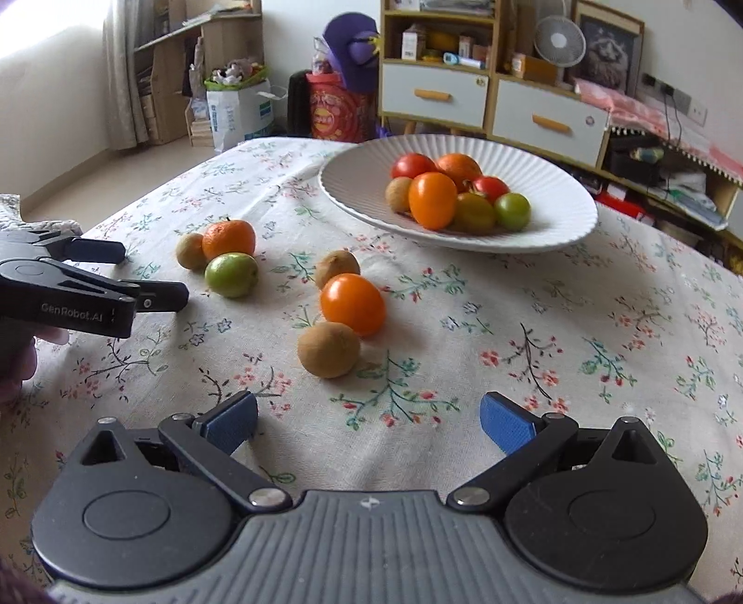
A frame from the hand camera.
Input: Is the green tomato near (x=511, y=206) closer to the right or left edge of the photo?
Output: right
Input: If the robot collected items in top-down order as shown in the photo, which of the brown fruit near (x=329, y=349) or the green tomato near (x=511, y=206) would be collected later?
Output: the brown fruit
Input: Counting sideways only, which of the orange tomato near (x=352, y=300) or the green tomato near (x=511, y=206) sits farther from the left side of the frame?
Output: the green tomato
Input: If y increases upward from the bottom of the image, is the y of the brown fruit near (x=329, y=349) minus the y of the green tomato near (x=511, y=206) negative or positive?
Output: negative
